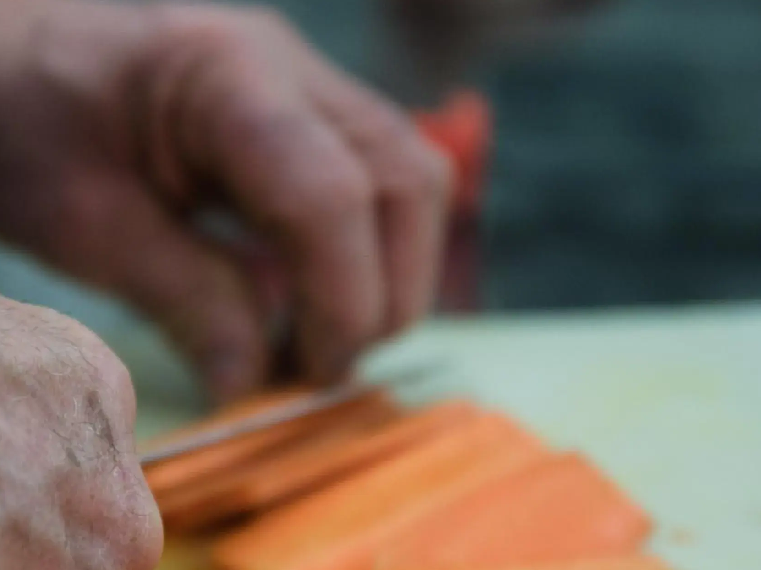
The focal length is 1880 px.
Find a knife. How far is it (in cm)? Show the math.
Location: (289, 411)
Edges: (141, 458), (440, 367)
Size in pixels = √((440 − 141)² + (458 − 367)²) = 313 px
Actual size ≈ 7.1 cm
Distance = focal length × actual size ÷ size in pixels = 1880 × 7.1 ÷ 313 = 42.6 cm
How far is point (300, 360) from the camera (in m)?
0.463
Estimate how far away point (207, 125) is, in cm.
43.9
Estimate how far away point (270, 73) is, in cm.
44.1
